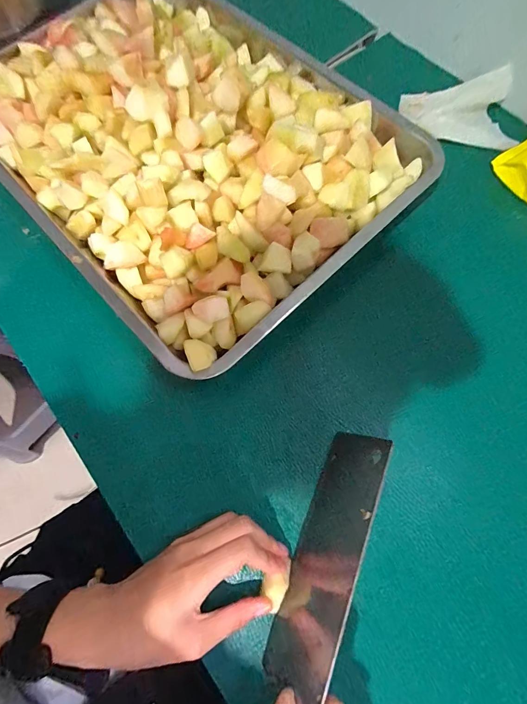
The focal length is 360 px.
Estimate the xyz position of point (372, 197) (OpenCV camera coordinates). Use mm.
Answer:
(106, -151, 345)

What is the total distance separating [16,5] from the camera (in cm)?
53.1

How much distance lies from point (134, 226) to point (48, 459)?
114.7cm

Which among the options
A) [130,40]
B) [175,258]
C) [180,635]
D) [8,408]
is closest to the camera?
[180,635]

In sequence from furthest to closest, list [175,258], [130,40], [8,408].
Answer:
[8,408] → [130,40] → [175,258]

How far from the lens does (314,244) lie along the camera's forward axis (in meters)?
0.314

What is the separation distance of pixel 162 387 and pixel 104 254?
14.1 centimetres

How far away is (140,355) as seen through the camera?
1.105 feet

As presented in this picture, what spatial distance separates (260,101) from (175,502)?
400 millimetres

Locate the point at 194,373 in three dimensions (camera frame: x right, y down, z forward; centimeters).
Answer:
(-5.5, 1.7, 28.8)

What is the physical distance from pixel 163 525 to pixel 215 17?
604 millimetres

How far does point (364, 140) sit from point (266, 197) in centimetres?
12.5

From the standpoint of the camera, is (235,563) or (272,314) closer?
(235,563)

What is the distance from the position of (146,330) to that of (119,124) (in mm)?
225

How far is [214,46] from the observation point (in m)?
0.399

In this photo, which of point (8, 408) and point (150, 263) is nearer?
point (150, 263)

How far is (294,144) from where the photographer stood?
318mm

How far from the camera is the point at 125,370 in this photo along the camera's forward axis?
33.6cm

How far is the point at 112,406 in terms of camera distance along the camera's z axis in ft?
1.091

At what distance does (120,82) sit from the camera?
1.139ft

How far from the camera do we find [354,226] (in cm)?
32.9

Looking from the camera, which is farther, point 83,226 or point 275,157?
point 83,226

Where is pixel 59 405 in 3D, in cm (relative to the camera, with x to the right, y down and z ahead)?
(-19.3, 5.0, 34.0)
